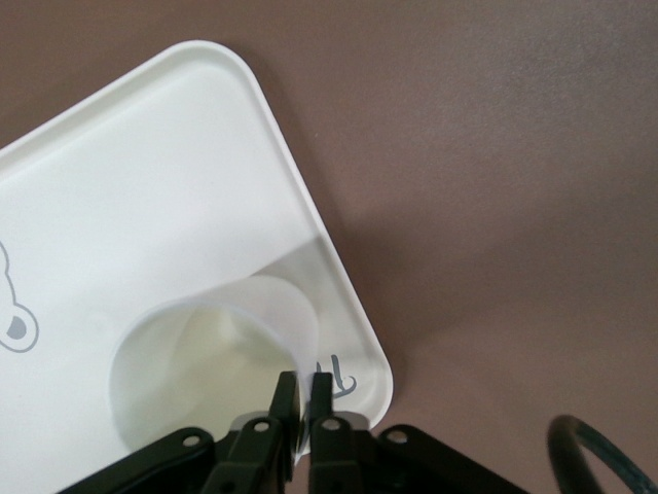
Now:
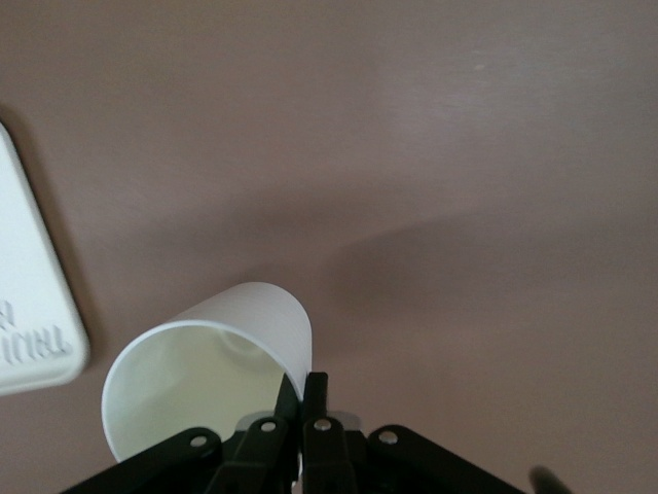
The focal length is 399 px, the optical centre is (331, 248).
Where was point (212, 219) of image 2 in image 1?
[574, 137]
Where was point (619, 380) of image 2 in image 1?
out of view
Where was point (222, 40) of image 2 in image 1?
out of view
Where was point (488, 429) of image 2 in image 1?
out of view
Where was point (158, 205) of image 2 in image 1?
[485, 133]
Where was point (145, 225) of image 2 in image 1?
[465, 169]
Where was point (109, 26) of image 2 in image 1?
out of view
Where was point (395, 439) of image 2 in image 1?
on the gripper
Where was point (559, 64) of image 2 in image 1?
out of view
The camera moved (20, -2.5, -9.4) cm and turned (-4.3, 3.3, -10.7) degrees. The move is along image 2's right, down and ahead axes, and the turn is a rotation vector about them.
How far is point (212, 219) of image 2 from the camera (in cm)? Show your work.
Same point in image 1: (574, 137)
Lens distortion: small
With the camera's turn undone = (574, 137) rotated by (4.3, -3.3, 10.7) degrees = (567, 153)
Parallax in x = 567 - 212 = 355 px
Pixels from centre = 567 - 331 = 236 px
Depth = (focal length × move right - pixels from centre × move ahead) / parallax = (399 × 20 - 236 × (-9.4)) / 355 = (7980 - (-2218.4)) / 355 = 10198.4 / 355 = 28.7 cm
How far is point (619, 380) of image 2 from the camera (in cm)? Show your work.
Same point in image 1: out of view, so can't triangulate
Estimated depth ≈ 27.7 cm
